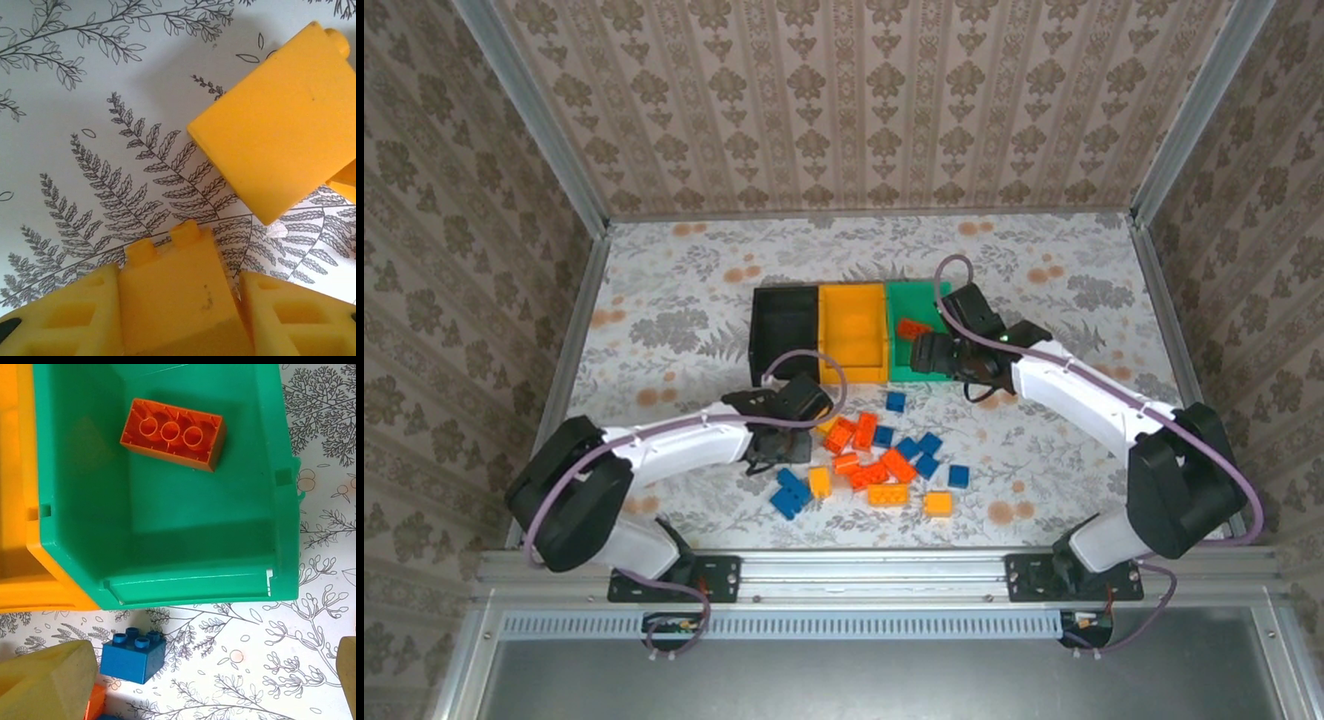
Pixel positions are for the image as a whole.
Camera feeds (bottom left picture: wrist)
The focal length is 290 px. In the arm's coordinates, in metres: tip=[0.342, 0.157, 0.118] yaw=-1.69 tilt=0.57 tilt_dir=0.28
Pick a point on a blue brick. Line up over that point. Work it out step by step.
Blue brick: pixel (133, 655)
Where the gripper would land: (253, 607)
Gap right in the picture ~ -0.071 m
Gap up in the picture ~ -0.027 m
Picture right, in the arm's axes = (cos(yaw), sin(yaw)) = (cos(-1.69), sin(-1.69)) = (-0.119, -0.993)
Picture up, in the arm's axes = (-sin(yaw), cos(yaw)) = (0.993, -0.119)
Move = gap right * picture right + gap up * picture up = -0.071 * (-0.119, -0.993) + (-0.027) * (0.993, -0.119) = (-0.018, 0.074) m
New position = tip + move = (0.342, 0.157) + (-0.018, 0.074) = (0.324, 0.231) m
Length of the move = sqrt((-0.018)**2 + 0.074**2) = 0.076 m
Lined up before moving (within 0.02 m)? 0.076 >= 0.02, so no
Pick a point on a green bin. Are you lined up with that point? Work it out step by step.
Green bin: pixel (281, 512)
Where the gripper would land: (253, 607)
Gap right in the picture ~ 0.021 m
Gap up in the picture ~ 0.049 m
Picture right, in the arm's axes = (cos(yaw), sin(yaw)) = (cos(-1.69), sin(-1.69)) = (-0.119, -0.993)
Picture up, in the arm's axes = (-sin(yaw), cos(yaw)) = (0.993, -0.119)
Move = gap right * picture right + gap up * picture up = 0.021 * (-0.119, -0.993) + 0.049 * (0.993, -0.119) = (0.046, -0.027) m
New position = tip + move = (0.342, 0.157) + (0.046, -0.027) = (0.388, 0.130) m
Length of the move = sqrt(0.046**2 + (-0.027)**2) = 0.053 m
Lined up (within 0.02 m)? 0.053 >= 0.02, so no
